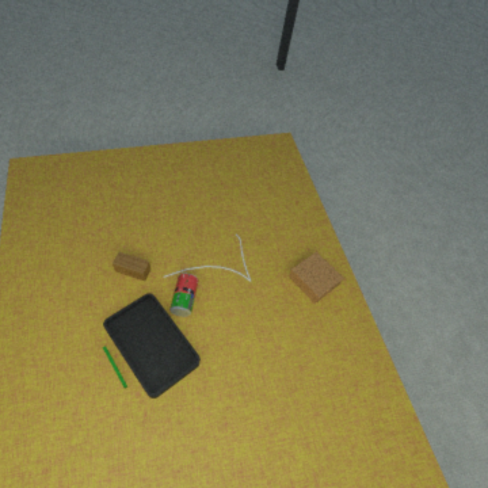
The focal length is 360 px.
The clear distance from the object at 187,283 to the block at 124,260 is 4 inches.
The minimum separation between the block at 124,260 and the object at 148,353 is 2 inches.
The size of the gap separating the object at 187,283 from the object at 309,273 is 12 inches.
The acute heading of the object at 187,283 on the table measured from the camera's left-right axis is 83°.
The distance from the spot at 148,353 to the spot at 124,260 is 12 inches.
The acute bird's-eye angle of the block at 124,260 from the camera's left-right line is 16°.
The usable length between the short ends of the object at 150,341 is 10 inches.
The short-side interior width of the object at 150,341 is 6 inches.
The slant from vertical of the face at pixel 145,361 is 90°.
